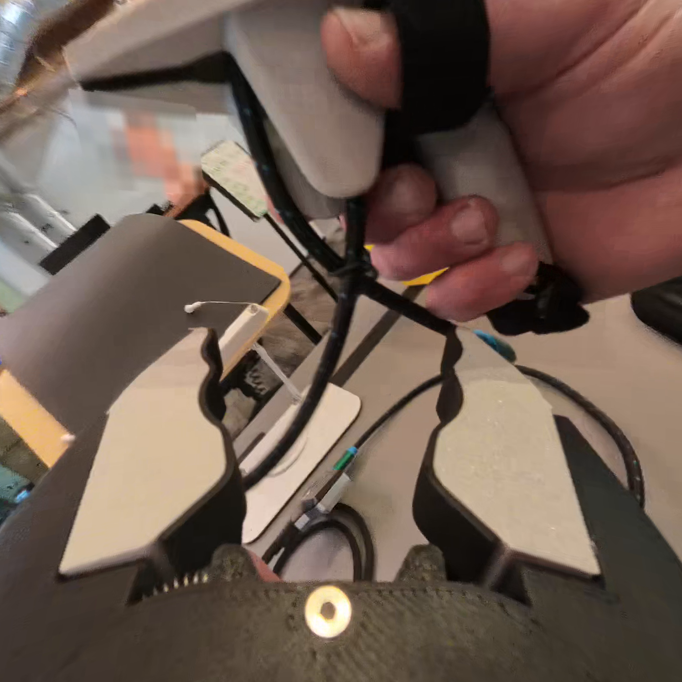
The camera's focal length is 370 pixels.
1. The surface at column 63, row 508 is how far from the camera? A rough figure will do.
About 6 cm
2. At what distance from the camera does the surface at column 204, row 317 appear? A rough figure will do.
About 45 cm
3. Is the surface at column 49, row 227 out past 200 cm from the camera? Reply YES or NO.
YES
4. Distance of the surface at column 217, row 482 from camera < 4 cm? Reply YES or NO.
NO
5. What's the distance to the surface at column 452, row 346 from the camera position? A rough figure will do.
About 12 cm
